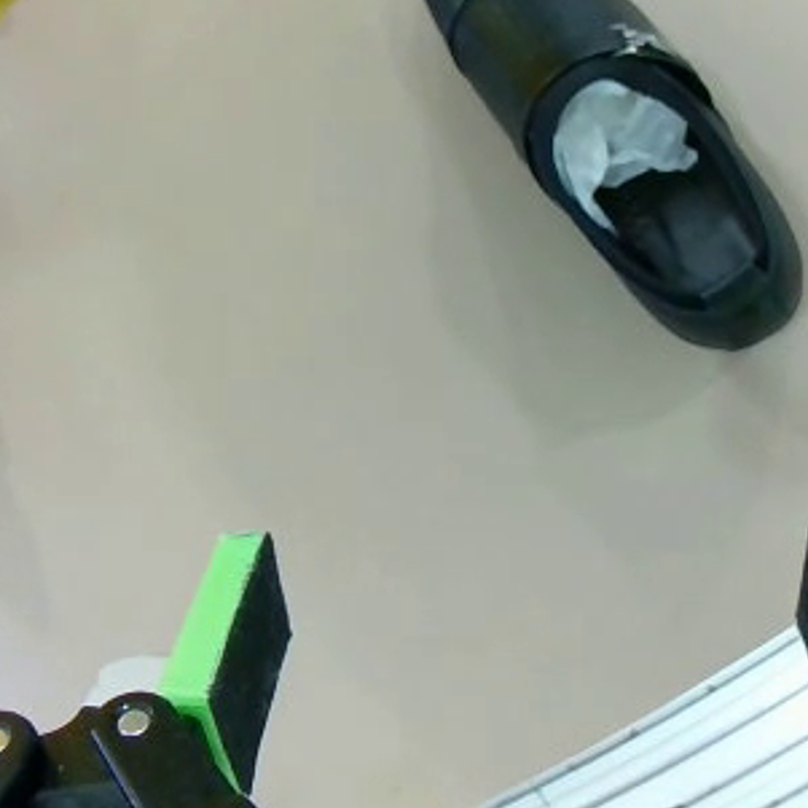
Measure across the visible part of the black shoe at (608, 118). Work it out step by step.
Physical span: about 7.9 cm
Edges: (531, 172), (686, 65)
Span in pixels = sqrt((686 - 531)^2 + (172 - 65)^2) = 188 px
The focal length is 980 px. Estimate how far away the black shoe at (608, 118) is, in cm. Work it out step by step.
Distance from the camera = focal length * physical span / span in pixels = 980 * 7.9 / 188 = 41.2 cm
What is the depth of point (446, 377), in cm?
49.1
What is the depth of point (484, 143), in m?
0.499
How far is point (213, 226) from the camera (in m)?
0.538
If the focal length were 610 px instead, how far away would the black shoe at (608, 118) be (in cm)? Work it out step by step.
Distance from the camera = focal length * physical span / span in pixels = 610 * 7.9 / 188 = 25.6 cm
